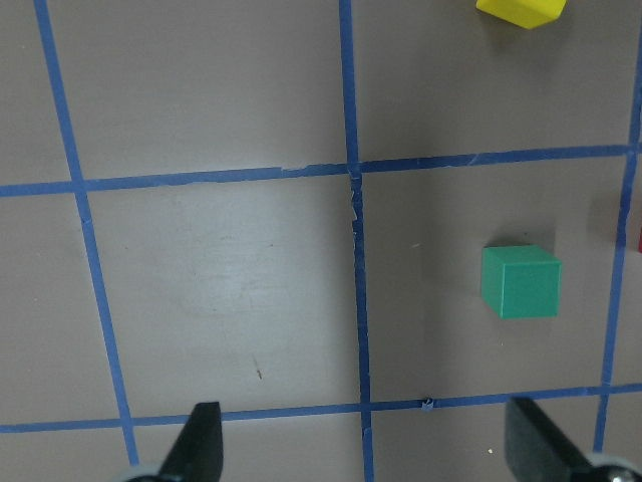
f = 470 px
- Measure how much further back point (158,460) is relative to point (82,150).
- About 3.4 inches.
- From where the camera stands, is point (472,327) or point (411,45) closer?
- Point (411,45).
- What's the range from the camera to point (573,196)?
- About 16.2 inches.
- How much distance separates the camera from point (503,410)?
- About 18.5 inches.
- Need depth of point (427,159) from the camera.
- About 15.8 inches.
